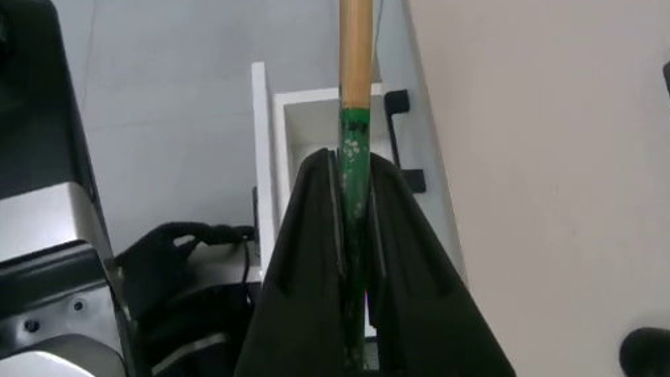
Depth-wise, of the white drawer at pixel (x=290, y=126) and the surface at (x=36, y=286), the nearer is the surface at (x=36, y=286).
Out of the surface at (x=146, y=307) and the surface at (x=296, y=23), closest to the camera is the surface at (x=146, y=307).
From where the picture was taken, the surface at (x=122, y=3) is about 1.29 m away.
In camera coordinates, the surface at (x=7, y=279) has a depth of 0.30 m.
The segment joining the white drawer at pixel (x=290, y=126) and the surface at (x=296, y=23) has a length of 0.70 m.
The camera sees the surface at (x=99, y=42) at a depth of 1.26 m.
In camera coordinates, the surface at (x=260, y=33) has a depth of 1.19 m.
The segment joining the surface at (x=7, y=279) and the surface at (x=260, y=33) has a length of 1.02 m.
